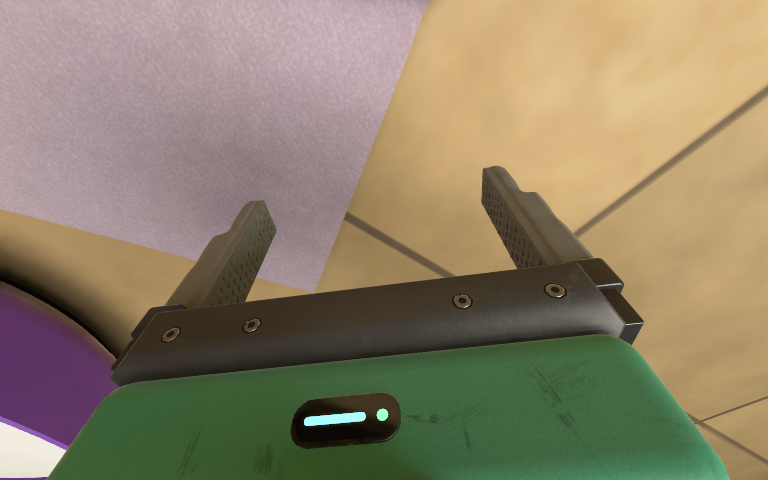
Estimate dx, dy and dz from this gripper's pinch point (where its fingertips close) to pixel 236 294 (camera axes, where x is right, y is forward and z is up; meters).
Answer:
(-0.053, -0.039, -0.042)

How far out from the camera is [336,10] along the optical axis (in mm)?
187

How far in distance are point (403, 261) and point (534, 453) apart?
259 mm

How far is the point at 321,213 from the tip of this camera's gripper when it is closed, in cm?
11.7

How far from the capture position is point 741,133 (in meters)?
0.24

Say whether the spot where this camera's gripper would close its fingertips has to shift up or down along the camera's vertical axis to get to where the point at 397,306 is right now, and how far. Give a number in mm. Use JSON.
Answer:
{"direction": "down", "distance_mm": 36}

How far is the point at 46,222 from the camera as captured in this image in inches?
10.65

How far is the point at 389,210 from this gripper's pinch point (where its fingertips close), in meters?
0.11

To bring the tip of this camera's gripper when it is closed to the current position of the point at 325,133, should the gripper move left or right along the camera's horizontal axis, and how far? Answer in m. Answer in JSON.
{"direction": "left", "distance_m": 0.037}

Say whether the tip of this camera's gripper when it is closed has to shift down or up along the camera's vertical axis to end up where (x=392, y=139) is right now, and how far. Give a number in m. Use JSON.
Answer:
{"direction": "up", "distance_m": 0.055}

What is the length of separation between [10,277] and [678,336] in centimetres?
73.8

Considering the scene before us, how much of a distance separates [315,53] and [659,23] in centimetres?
21.5

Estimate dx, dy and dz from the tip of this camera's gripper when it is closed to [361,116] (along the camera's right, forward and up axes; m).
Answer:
(-0.011, 0.059, 0.067)

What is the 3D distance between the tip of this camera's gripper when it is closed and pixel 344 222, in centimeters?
11.7

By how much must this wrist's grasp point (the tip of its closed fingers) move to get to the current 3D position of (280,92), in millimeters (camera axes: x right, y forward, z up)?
(-65, 49, 80)

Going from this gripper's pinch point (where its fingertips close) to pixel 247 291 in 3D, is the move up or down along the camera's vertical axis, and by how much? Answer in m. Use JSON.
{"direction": "down", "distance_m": 0.042}

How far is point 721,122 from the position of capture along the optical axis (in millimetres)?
232

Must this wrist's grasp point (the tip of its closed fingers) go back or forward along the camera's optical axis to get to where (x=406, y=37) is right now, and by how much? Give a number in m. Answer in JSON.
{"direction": "forward", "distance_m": 0.032}

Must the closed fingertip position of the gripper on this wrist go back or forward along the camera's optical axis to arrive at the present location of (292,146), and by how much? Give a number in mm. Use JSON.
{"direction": "forward", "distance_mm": 71}

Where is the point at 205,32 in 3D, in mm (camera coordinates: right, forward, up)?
(-109, 191, 127)
